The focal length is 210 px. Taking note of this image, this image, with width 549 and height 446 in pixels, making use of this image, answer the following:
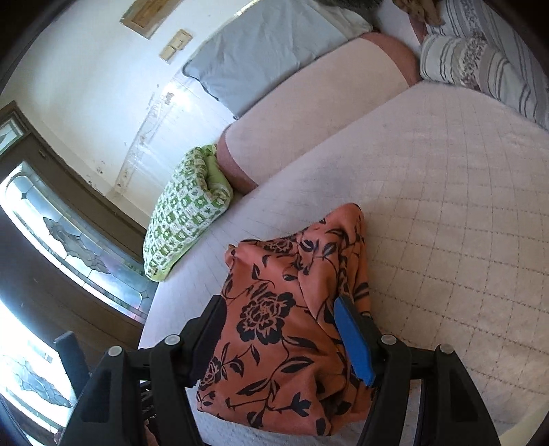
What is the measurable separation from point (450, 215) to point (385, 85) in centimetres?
52.4

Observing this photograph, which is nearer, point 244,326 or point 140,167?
point 244,326

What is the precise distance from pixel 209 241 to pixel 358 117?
0.624 meters

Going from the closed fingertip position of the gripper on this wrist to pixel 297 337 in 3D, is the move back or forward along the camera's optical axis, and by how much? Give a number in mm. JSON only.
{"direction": "forward", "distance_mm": 38}

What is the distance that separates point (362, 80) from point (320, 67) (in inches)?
5.74

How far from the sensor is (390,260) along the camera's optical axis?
0.222 m

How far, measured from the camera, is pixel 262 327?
19.8cm

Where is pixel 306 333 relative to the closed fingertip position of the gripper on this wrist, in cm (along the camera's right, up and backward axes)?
(2.3, -4.4, -3.8)

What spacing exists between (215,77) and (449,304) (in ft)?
3.022

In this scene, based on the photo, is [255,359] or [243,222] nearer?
[255,359]

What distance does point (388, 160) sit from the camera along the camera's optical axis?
1.052 ft

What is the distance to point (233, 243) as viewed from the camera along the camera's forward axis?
0.547m

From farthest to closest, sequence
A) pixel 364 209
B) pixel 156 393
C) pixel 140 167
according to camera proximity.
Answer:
pixel 140 167
pixel 364 209
pixel 156 393

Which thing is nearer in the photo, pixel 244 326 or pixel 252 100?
pixel 244 326

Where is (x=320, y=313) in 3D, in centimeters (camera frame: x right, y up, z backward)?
(3.7, -6.3, -17.1)

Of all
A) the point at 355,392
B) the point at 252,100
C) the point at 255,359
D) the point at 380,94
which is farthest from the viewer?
the point at 252,100

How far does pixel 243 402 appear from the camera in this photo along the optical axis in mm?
151

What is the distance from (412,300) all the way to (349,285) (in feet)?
0.237

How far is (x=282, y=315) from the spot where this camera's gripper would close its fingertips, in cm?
7.4

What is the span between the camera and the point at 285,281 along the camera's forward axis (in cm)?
22.5

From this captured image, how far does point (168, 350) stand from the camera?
64mm

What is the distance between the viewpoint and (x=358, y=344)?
0.256ft

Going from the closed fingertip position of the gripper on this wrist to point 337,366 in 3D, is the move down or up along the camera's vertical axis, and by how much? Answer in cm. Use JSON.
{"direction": "down", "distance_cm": 6.4}

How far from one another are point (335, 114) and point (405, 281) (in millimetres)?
547

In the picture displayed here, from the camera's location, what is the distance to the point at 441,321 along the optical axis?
0.139m

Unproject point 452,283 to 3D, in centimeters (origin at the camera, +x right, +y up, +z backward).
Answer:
(17.1, -4.2, -15.0)

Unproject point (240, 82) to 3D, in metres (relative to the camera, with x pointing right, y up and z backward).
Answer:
(-0.138, 0.582, -0.611)
